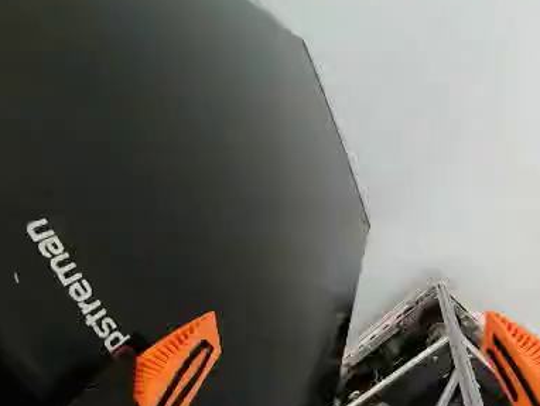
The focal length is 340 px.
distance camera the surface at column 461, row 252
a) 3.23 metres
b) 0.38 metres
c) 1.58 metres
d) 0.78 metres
d) 0.78 metres
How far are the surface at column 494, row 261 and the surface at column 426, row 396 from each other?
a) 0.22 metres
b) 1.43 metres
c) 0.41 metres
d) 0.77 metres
c) 0.41 metres
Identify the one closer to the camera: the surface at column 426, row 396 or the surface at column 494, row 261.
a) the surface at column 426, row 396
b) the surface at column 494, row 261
a) the surface at column 426, row 396
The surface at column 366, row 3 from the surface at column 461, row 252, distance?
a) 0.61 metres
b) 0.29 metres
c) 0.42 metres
a) 0.61 metres
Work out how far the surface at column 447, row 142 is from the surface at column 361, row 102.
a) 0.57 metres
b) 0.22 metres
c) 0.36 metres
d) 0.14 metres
b) 0.22 metres
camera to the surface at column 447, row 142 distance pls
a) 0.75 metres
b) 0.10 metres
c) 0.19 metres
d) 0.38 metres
a) 0.75 metres
